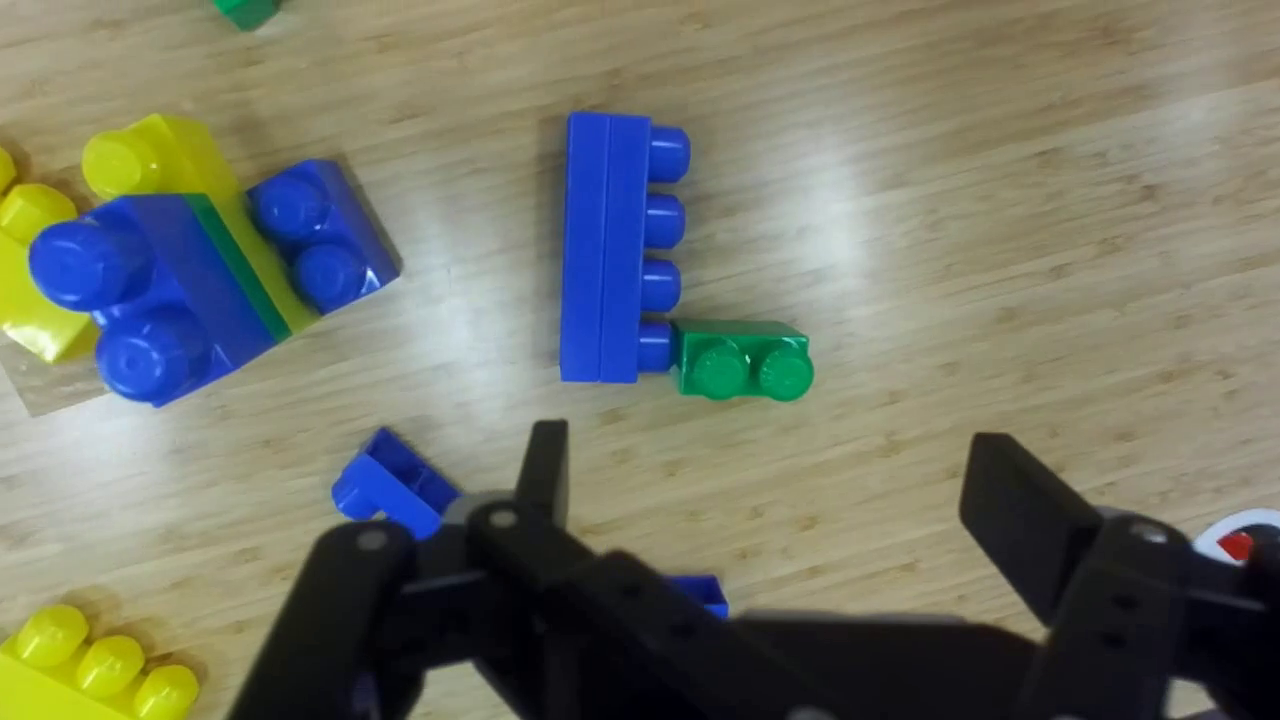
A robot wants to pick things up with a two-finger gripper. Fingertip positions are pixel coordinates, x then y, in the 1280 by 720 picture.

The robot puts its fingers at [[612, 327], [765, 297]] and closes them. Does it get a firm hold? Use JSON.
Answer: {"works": false, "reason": "finger_hits_object"}

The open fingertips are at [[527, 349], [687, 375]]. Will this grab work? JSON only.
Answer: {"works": false, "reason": "finger_hits_object"}

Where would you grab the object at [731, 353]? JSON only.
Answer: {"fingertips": [[544, 278], [688, 294]]}

